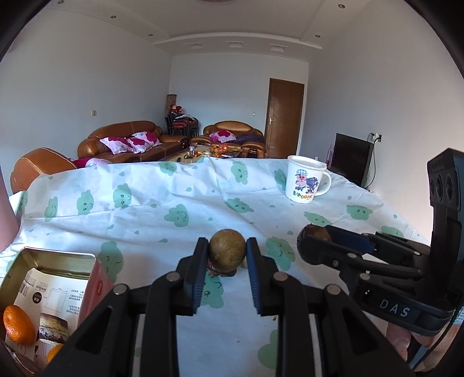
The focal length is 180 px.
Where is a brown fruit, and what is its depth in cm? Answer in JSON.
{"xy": [228, 242], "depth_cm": 11.1}
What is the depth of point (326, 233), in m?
0.144
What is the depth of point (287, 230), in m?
0.292
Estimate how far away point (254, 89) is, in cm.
369.6
